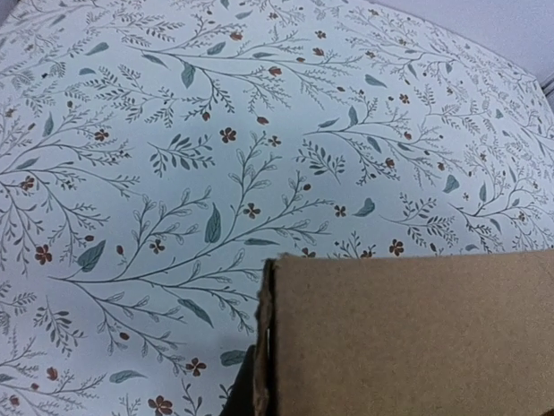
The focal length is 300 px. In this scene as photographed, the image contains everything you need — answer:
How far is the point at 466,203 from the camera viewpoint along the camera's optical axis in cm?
32.3

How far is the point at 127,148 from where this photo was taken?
10.30 inches

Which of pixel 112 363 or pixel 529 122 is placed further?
pixel 529 122

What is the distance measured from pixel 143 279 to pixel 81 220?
79 millimetres

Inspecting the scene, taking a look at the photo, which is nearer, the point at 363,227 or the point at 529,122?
the point at 363,227

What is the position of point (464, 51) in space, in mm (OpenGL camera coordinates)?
(355, 292, -451)

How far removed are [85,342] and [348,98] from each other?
36.4 centimetres

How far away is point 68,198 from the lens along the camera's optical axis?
0.768 ft

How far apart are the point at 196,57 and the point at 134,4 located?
0.15 m

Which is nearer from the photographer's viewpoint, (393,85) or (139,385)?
(139,385)

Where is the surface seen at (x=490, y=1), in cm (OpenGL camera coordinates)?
(40.8, 38.6, -38.6)

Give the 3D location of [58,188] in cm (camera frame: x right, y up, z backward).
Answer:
(-20.3, 1.7, -23.4)

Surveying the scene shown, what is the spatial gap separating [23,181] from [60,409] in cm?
21.4

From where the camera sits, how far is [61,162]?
0.24 m

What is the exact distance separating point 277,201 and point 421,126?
218mm

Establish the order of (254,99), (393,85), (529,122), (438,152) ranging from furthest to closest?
(529,122)
(393,85)
(438,152)
(254,99)

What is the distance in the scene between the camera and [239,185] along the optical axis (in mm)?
272

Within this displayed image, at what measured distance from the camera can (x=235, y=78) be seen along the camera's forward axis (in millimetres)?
312

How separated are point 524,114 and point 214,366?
64.5 cm

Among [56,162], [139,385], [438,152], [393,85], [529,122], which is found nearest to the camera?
[139,385]

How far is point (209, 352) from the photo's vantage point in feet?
0.72

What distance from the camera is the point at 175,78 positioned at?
0.30 metres

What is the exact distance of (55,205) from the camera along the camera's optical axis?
0.752 ft
